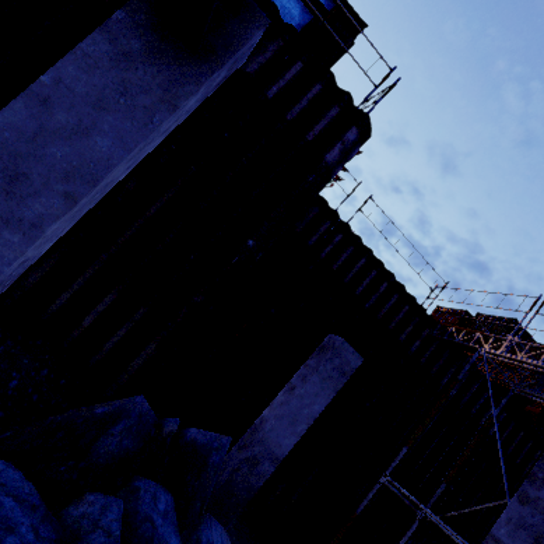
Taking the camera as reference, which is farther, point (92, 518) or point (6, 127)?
point (92, 518)

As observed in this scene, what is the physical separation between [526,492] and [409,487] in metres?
10.6

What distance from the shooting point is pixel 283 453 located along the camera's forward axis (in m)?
8.31

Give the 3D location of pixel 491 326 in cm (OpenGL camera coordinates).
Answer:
(1056, -255, -2230)

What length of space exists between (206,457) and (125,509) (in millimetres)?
1761

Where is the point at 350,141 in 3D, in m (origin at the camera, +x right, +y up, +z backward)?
(1.41, 2.40, -8.16)

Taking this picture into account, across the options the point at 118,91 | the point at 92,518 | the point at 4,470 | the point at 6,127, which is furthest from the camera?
the point at 92,518

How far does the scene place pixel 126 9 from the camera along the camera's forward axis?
2454 mm

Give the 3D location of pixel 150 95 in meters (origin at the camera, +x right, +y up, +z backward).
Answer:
(-0.71, 1.02, -2.52)

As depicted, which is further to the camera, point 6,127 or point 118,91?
point 118,91

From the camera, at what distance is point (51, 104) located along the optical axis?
7.71ft

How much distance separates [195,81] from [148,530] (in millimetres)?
4065

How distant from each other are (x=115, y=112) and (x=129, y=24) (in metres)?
0.51

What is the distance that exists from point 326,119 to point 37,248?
6.43 m

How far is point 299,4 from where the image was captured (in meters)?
10.3

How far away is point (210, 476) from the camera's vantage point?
5.93 m

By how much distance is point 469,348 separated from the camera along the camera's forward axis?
13.6 m

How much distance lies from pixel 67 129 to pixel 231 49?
3.53 feet

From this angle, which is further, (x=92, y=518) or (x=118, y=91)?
(x=92, y=518)

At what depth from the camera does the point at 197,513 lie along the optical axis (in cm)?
562

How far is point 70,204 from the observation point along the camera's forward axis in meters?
2.41

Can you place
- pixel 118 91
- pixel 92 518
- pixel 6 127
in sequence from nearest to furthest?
pixel 6 127 < pixel 118 91 < pixel 92 518

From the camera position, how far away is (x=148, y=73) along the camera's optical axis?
2.51 m
